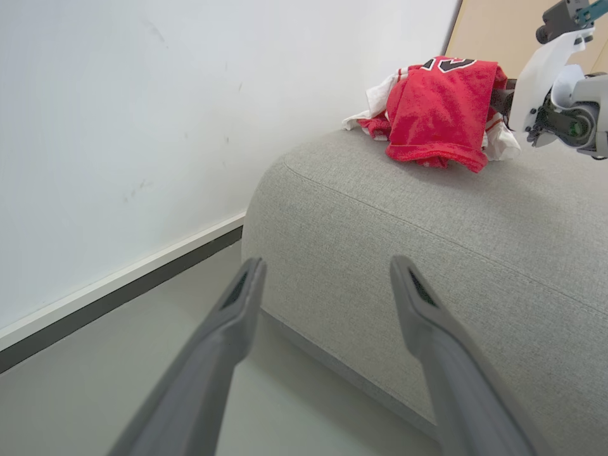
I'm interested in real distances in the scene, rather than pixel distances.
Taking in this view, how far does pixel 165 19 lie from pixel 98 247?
0.356 metres

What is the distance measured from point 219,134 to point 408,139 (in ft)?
1.261

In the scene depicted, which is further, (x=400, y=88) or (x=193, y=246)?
(x=193, y=246)

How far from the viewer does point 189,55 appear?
0.495 metres

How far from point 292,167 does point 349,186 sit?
3.33 inches

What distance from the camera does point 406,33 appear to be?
1.057 metres

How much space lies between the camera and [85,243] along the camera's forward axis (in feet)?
1.599

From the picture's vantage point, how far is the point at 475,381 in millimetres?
61

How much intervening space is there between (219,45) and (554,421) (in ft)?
2.215

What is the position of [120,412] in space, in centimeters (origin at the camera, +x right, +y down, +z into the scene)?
(-26.0, 26.1, 43.0)

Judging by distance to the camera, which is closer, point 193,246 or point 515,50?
point 193,246

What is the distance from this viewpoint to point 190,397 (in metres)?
0.063

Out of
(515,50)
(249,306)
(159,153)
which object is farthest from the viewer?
(515,50)

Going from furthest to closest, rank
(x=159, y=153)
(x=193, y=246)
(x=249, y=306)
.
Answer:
(x=193, y=246), (x=159, y=153), (x=249, y=306)

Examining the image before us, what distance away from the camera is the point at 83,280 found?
0.509 metres

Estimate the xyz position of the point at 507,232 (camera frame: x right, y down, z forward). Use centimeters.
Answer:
(20.5, 0.4, 29.9)

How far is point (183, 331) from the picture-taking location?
1.819ft

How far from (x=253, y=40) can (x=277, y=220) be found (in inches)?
15.15

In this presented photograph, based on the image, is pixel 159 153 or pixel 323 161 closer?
pixel 323 161

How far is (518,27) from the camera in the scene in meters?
1.101

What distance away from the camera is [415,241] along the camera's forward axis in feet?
1.029

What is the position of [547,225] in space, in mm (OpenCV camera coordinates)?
(255, -3, 306)

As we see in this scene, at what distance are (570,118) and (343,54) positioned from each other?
2.157ft
